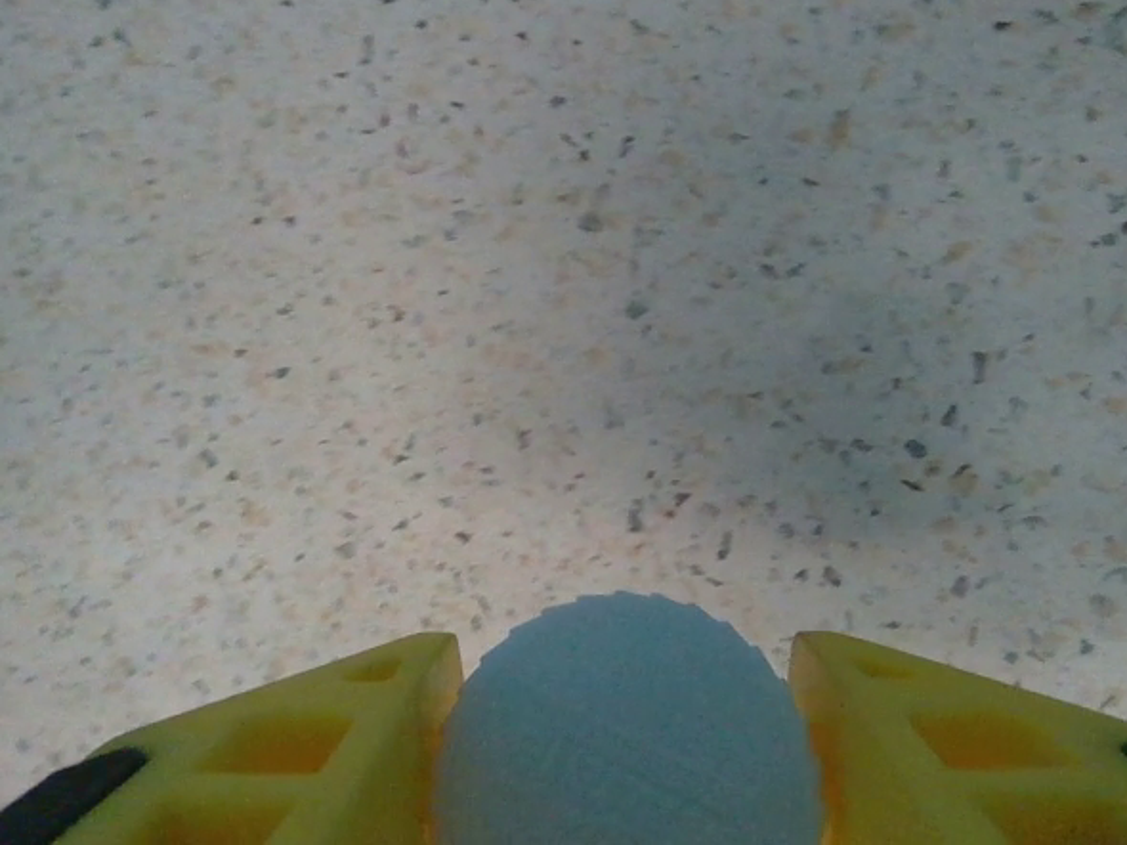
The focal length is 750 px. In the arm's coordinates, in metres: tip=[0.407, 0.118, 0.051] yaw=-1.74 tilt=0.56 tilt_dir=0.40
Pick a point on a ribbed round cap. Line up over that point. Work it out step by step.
Ribbed round cap: at (621, 731)
Going straight down, the gripper lands at: (625, 671)
Offset right in the picture: about 0.006 m
Offset up in the picture: about 0.001 m
Picture right, in the arm's axes = (cos(yaw), sin(yaw)) = (cos(-1.74), sin(-1.74)) = (-0.168, -0.986)
Picture up, in the arm's axes = (-sin(yaw), cos(yaw)) = (0.986, -0.168)
Move = offset right * picture right + offset up * picture up = 0.006 * (-0.168, -0.986) + 0.001 * (0.986, -0.168) = (0.000, -0.006) m
Target = tip + move = (0.407, 0.118) + (0.000, -0.006) = (0.407, 0.112) m
Distance to move = sqrt(0.000^2 + (-0.006)^2) = 0.006 m
Lined up already (within 0.02 m)? 0.006 < 0.02, so yes
